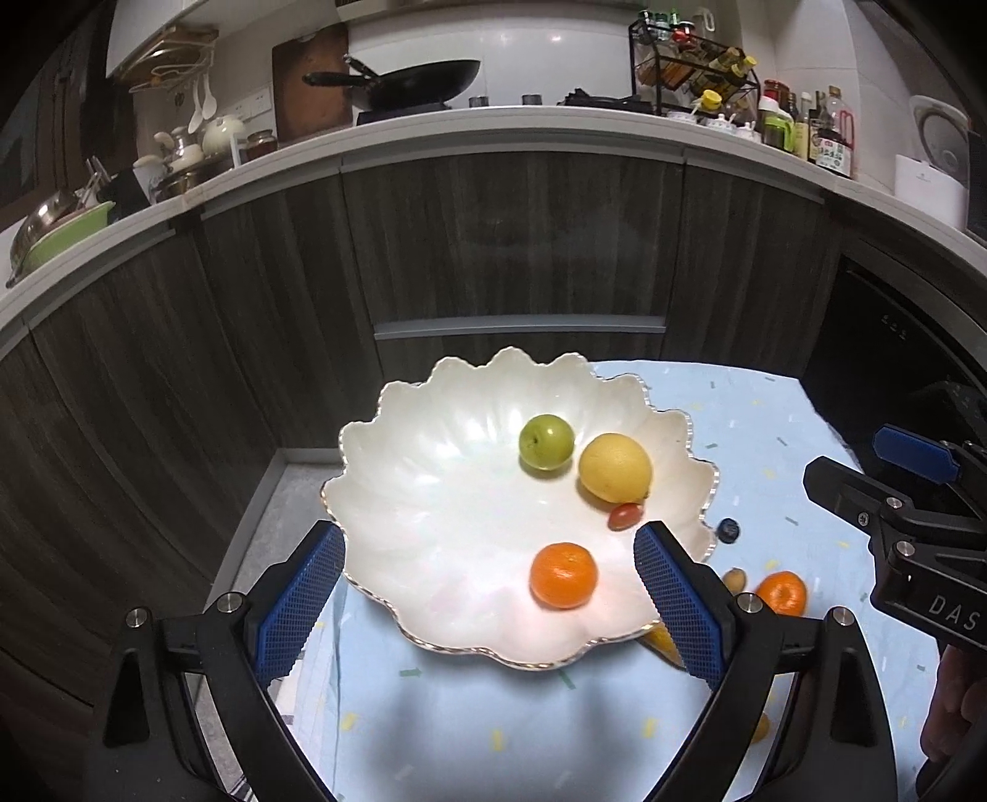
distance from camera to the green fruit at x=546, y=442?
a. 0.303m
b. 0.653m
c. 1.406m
a.
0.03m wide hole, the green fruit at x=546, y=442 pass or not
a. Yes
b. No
b.
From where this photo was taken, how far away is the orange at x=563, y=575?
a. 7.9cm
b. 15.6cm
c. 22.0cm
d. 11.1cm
c.
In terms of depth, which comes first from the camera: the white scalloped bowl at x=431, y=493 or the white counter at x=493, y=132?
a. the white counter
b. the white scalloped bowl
b.
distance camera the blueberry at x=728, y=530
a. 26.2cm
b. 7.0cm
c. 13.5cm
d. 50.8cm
a.
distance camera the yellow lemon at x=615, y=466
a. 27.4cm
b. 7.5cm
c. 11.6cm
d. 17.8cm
a.
